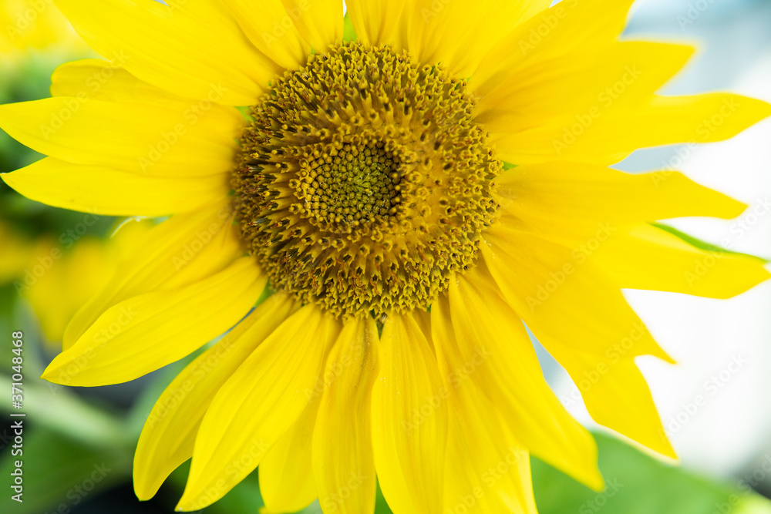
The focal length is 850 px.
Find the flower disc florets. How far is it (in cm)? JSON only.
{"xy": [365, 182], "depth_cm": 19.7}
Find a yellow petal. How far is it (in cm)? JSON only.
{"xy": [604, 197], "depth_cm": 18.1}
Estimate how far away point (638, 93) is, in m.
0.171
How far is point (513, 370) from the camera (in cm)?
18.7
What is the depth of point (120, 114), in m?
0.190
